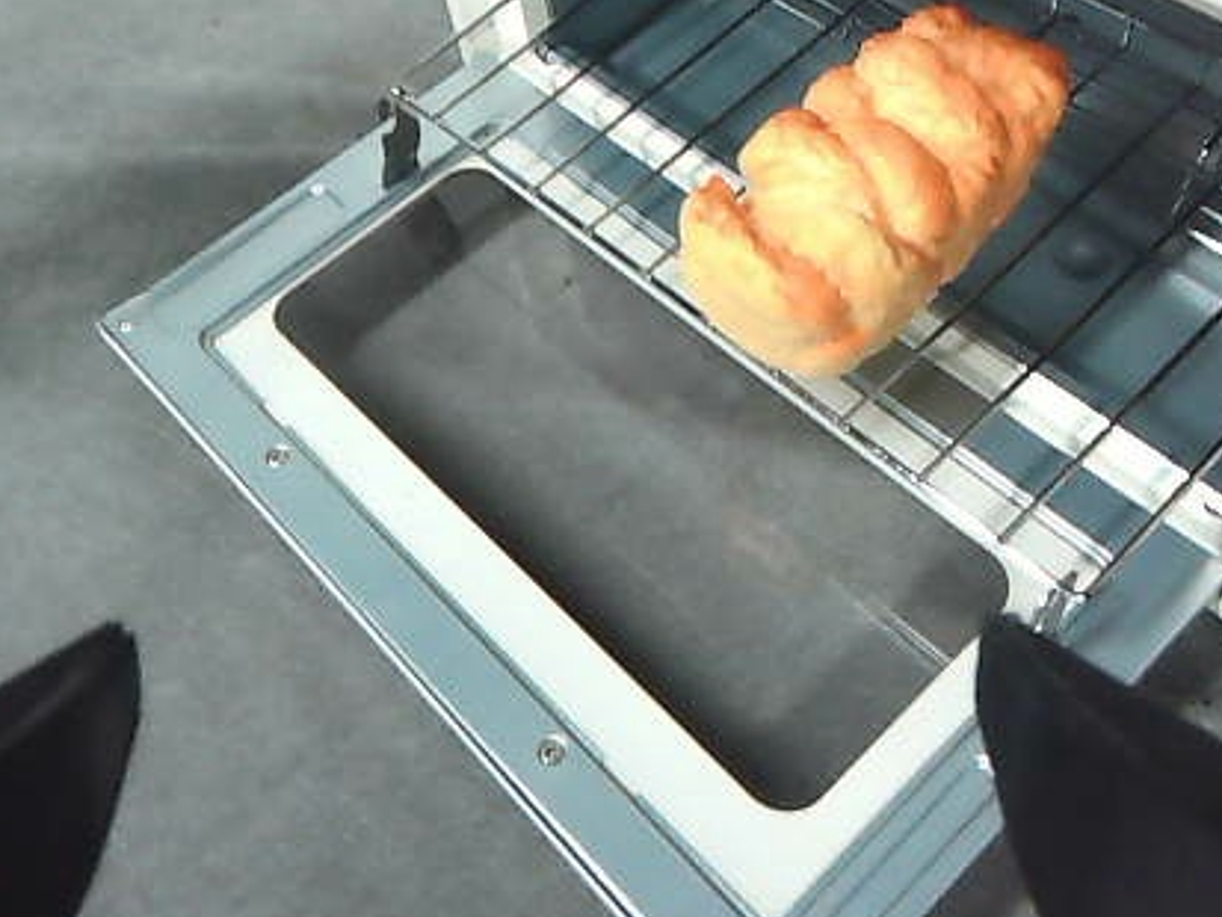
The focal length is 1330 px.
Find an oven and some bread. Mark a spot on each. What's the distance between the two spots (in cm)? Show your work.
Oven: pixel (687, 581), depth ~ 39.6 cm
Bread: pixel (883, 181), depth ~ 32.4 cm
Difference in the image plane ~ 11.7 cm
Depth difference = 39.6 - 32.4 = 7.2 cm
Distance = sqrt(difference in the image plane**2 + depth difference**2) = sqrt(11.7**2 + 7.2**2) = 13.7 cm
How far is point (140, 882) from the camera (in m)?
0.37
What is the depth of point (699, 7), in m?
0.48
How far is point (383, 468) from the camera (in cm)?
39.9
